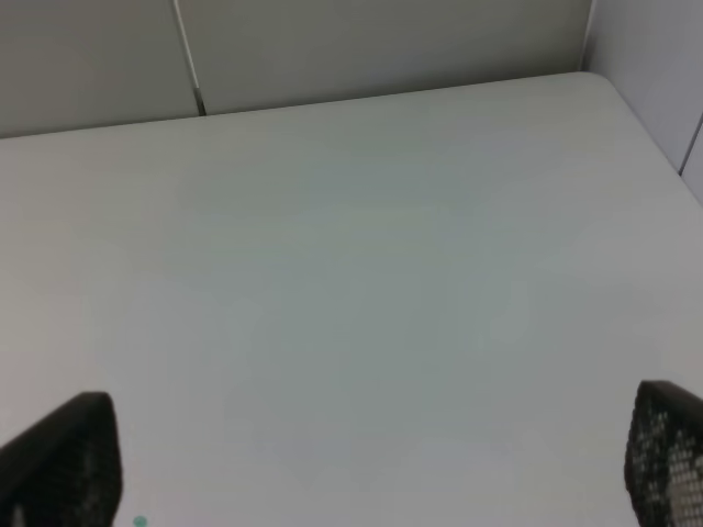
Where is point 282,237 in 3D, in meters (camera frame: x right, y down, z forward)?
(-0.057, -0.023, 0.541)

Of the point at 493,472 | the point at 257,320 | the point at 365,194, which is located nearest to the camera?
the point at 493,472

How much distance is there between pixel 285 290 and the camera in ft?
1.645

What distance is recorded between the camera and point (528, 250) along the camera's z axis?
519mm

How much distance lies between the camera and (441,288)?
1.630 feet

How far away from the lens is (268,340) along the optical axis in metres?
0.470

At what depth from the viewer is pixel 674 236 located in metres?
0.523

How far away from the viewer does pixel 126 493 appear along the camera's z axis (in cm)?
39.8

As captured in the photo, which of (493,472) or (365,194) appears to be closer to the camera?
(493,472)

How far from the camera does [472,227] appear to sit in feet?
1.766

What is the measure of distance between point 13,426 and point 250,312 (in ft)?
0.551

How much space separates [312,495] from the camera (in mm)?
393

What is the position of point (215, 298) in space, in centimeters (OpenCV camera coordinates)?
(-10.3, 2.4, 49.9)

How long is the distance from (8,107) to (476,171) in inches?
19.10

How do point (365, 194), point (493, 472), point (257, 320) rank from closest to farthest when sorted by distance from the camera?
point (493, 472) < point (257, 320) < point (365, 194)

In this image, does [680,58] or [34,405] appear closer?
[34,405]

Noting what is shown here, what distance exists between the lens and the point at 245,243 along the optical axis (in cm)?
53.7

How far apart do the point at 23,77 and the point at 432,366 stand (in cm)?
51.7

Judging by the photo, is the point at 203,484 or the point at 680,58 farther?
the point at 680,58

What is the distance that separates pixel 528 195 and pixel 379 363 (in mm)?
210

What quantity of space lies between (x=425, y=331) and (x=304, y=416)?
0.105 m

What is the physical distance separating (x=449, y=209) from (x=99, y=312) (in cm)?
28.5

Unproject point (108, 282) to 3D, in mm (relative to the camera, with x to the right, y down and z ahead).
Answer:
(-188, 12, 515)
